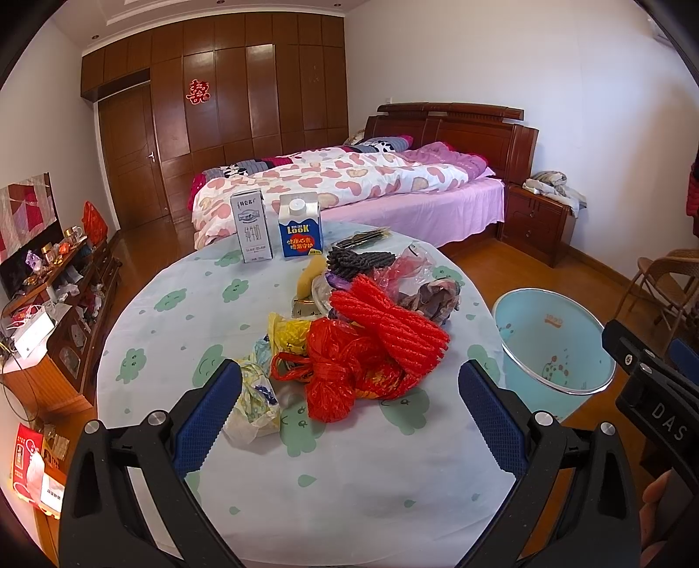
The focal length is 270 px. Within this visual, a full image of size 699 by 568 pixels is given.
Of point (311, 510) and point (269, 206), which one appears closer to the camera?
point (311, 510)

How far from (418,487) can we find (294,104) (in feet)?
12.695

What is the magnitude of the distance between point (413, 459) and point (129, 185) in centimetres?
408.1

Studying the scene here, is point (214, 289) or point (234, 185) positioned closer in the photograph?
point (214, 289)

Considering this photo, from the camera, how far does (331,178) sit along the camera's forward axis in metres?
1.208

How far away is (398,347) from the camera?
7.93 inches

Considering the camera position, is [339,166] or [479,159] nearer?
[339,166]

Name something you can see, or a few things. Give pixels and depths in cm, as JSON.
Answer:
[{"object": "counter", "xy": [184, 306], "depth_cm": 36.7}]

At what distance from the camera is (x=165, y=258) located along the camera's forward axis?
80.06 inches

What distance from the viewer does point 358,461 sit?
179 mm

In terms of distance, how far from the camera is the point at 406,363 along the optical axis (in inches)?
7.62

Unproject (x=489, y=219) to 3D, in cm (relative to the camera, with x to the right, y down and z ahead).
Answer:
(99.8, -48.7, 171.1)

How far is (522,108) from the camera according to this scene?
1491 mm

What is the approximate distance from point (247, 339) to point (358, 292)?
0.521 ft

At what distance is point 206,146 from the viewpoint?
2624 mm

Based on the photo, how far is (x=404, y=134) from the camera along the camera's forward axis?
244.2 cm

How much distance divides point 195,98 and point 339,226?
3221 millimetres

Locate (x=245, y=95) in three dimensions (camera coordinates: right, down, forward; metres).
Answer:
(-1.293, -2.376, 2.530)
